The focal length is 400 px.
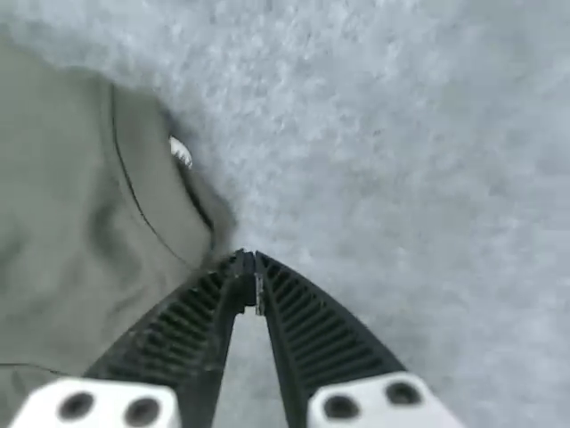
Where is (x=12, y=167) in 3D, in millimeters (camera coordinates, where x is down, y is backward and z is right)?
(-17, -168, -111)

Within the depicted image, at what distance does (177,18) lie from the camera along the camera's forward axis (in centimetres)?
17.3

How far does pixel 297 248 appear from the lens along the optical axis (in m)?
0.201

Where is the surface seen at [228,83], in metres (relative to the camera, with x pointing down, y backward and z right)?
(-0.056, -0.183, -0.023)

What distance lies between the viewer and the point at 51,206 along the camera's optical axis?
0.172 metres

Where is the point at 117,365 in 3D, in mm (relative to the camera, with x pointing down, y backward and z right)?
(33, -85, -34)

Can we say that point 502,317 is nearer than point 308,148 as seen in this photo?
No

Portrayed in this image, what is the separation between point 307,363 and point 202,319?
0.093ft

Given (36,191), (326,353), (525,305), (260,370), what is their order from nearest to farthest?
(326,353), (36,191), (260,370), (525,305)

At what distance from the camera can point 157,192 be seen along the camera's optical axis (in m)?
0.170

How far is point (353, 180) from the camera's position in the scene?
204 millimetres

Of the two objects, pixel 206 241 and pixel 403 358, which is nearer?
pixel 206 241

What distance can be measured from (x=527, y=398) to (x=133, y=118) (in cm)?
27.3

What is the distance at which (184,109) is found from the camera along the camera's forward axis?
0.180 metres

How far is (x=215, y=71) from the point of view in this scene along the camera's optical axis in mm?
180

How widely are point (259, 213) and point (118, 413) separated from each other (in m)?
0.129

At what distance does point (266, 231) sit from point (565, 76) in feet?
0.612

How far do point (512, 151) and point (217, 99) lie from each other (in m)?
0.161

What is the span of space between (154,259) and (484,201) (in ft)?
0.574

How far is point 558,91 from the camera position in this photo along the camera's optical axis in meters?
0.224

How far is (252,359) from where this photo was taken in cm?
20.1

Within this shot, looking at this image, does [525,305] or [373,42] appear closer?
[373,42]

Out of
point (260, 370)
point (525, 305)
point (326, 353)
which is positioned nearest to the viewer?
point (326, 353)
